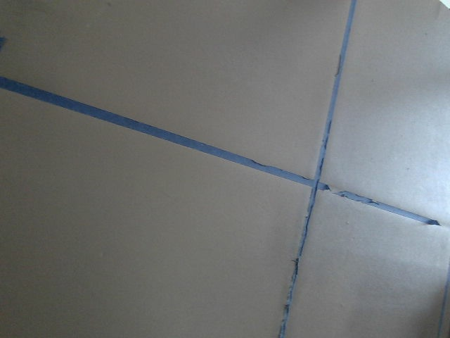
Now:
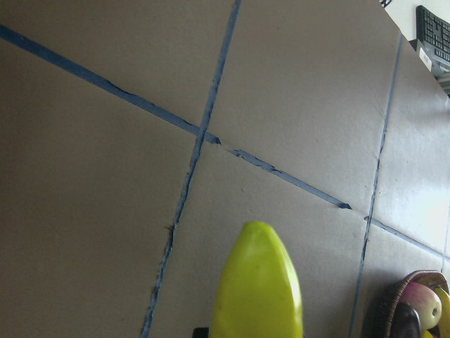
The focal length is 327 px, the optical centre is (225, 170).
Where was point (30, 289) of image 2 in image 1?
[214, 312]
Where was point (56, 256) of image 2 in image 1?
[227, 289]
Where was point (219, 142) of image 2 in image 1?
[328, 188]
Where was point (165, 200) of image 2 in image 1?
[292, 240]
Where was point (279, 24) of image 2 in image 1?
[373, 75]
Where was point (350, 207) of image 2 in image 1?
[438, 223]
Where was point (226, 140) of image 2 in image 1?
[333, 185]
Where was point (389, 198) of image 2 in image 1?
out of view
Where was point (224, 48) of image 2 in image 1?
[330, 110]
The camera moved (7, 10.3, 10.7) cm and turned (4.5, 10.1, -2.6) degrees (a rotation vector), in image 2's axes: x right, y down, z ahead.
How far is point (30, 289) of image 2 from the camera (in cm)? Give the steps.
In image 1: (214, 312)
Lens distortion: small
Without the rotation = (214, 312) rotated by (-4.5, -10.1, 2.6) degrees = (146, 346)
Parallax in x = 146 - 30 = 116 px
Pixels from centre = 146 - 225 = -79 px
Depth = (focal length * move right - pixels from centre * move ahead) / parallax = (327 * 7 - (-79) * 10.7) / 116 = (2289 - (-845.3)) / 116 = 3134.3 / 116 = 27.0 cm
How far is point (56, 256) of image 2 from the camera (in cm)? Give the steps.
In image 1: (227, 289)
Lens distortion: small
Without the rotation = (227, 289) rotated by (-4.5, -10.1, 2.6) degrees = (162, 320)
Parallax in x = 162 - 56 = 106 px
Pixels from centre = 162 - 225 = -63 px
Depth = (focal length * move right - pixels from centre * move ahead) / parallax = (327 * 7 - (-63) * 10.7) / 106 = (2289 - (-674.1)) / 106 = 2963.1 / 106 = 28.0 cm
